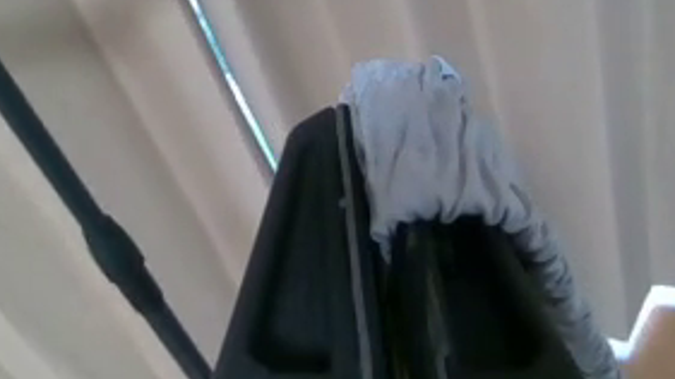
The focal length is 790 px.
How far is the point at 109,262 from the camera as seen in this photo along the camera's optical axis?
0.590 metres

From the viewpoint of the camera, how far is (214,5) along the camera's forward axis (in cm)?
75.7

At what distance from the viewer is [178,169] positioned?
0.941 meters

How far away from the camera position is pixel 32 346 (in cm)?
107.2

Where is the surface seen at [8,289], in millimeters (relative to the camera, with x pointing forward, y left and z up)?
(1001, 429, -129)

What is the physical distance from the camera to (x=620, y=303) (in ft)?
4.021

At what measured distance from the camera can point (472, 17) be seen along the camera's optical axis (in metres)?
0.879

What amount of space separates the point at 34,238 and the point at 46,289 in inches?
3.90

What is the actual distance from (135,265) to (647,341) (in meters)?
0.981

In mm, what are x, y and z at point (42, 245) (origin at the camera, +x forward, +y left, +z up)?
(970, 373, -71)

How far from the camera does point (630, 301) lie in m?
1.238

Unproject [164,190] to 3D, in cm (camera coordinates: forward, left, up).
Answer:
(95.2, 21.3, -0.1)

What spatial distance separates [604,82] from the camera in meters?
0.934

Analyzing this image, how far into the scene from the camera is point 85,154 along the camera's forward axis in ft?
2.827

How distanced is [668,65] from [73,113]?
0.712m
